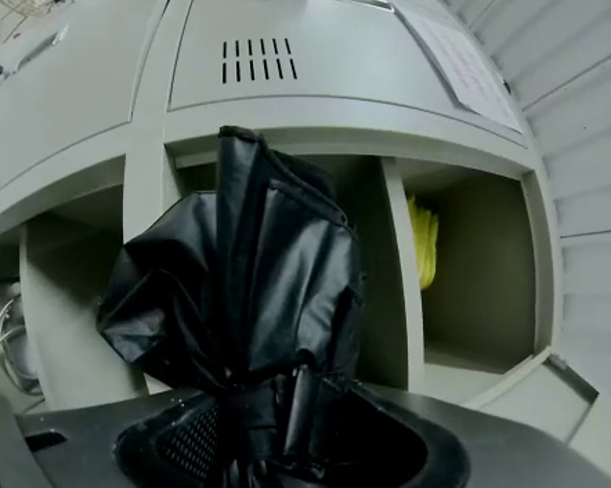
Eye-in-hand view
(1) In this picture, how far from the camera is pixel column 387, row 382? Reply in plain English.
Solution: Roughly 220 millimeters from the viewpoint.
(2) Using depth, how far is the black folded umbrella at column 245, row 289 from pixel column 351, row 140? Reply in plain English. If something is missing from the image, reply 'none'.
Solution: That's roughly 151 millimeters.
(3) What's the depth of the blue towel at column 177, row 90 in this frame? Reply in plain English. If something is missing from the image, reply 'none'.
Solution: none
